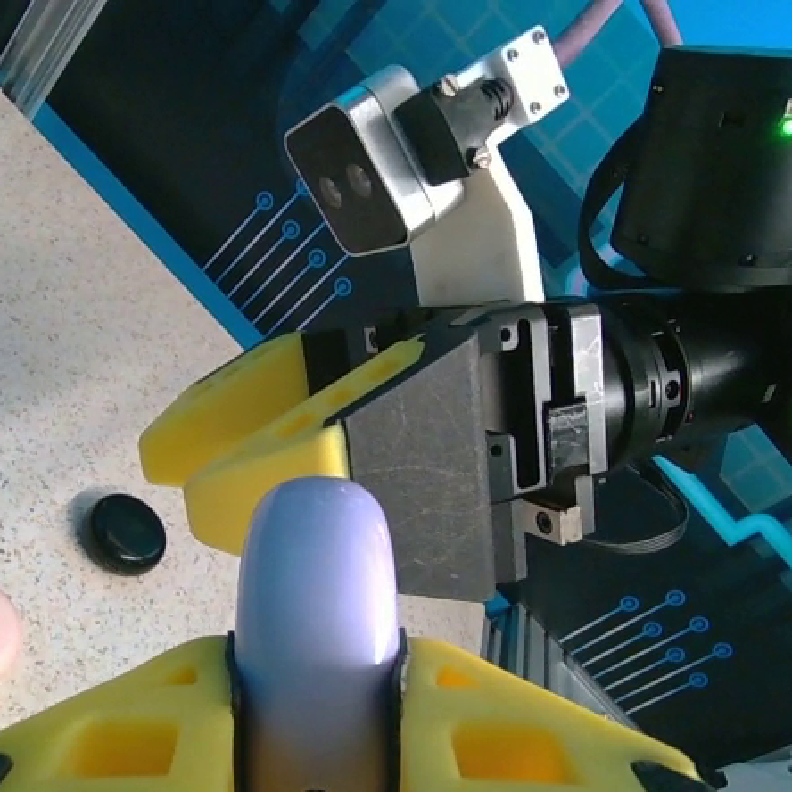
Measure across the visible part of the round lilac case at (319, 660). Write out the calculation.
Real size ~ 1.8 cm
Opposite edges: (237, 657), (399, 663)
Size in pixels = sqrt((399 - 237)**2 + (663 - 657)**2) = 162 px
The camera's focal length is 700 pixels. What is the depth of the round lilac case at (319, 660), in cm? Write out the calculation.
Depth = focal length * real size / size in pixels = 700 * 1.8 / 162 = 7.8 cm
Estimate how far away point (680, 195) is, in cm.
19.4
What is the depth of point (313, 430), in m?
0.142
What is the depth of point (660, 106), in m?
0.194
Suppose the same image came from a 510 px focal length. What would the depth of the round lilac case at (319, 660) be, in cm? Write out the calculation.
Depth = focal length * real size / size in pixels = 510 * 1.8 / 162 = 5.7 cm
